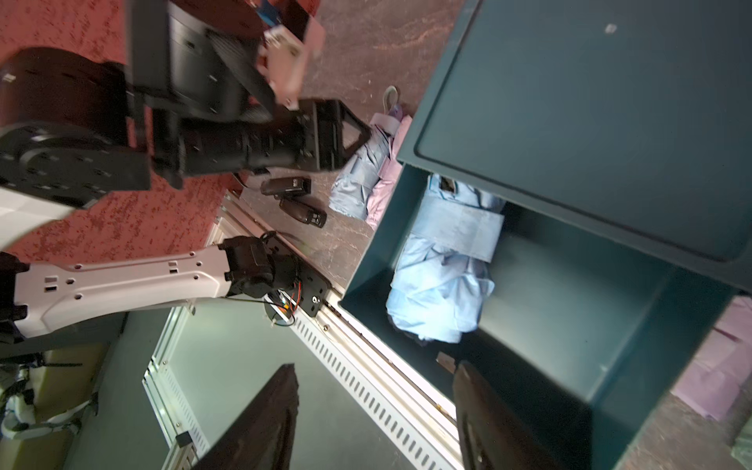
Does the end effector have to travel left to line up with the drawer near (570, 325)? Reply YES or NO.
NO
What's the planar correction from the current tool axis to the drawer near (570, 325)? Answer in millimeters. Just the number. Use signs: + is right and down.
143, 55
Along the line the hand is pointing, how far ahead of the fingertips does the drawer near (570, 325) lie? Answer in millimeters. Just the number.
81
